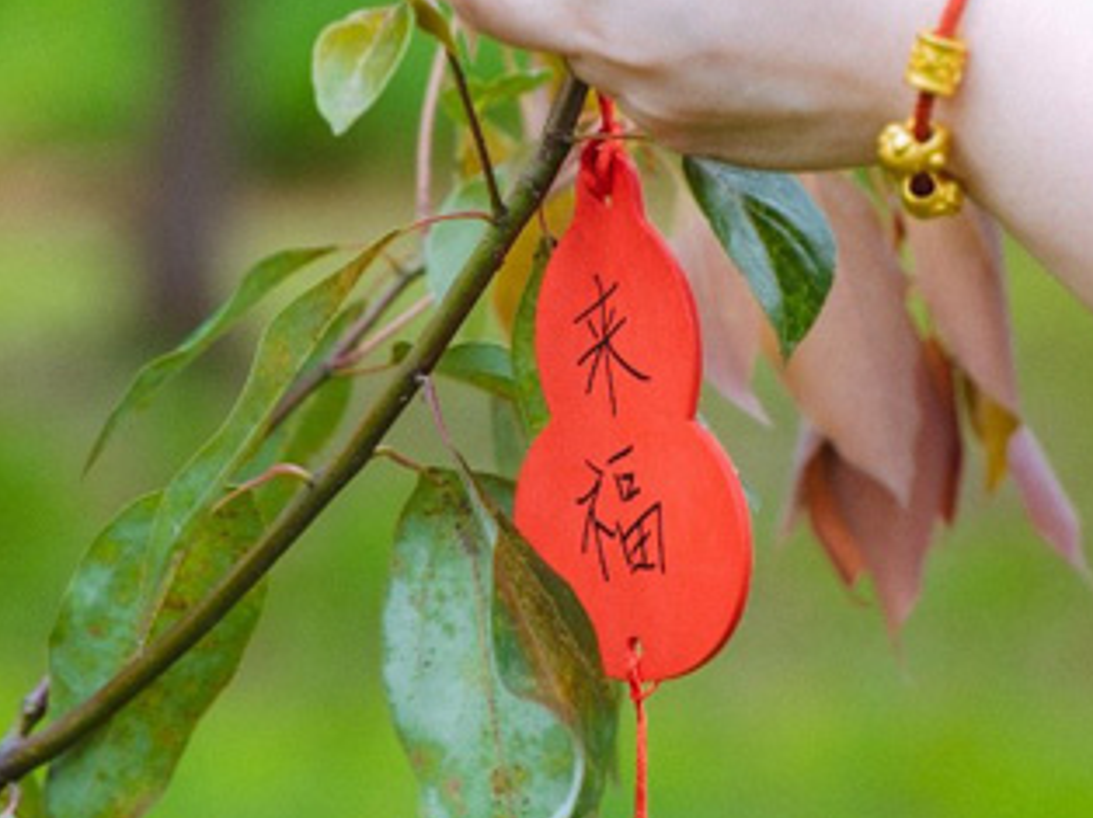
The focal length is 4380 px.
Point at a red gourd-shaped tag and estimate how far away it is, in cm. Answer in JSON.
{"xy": [628, 440], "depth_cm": 84.7}
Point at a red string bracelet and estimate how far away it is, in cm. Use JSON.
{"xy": [934, 81], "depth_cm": 77.4}
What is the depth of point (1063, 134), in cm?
77.2
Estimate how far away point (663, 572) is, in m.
0.842
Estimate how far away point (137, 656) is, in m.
0.887
